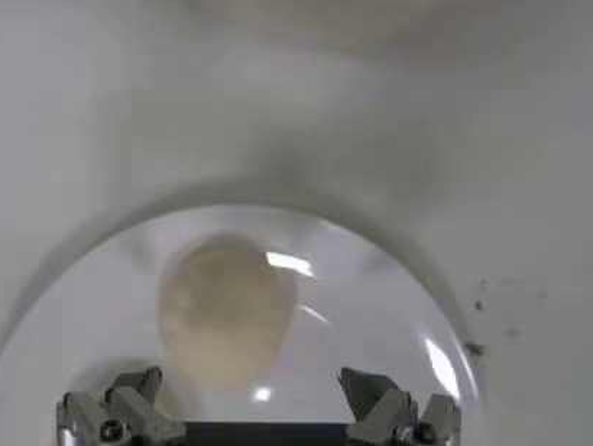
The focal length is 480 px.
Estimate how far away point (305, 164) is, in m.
0.318
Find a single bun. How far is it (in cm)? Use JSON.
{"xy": [227, 310], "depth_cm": 30.2}
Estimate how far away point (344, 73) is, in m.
0.322
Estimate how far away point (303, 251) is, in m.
0.297
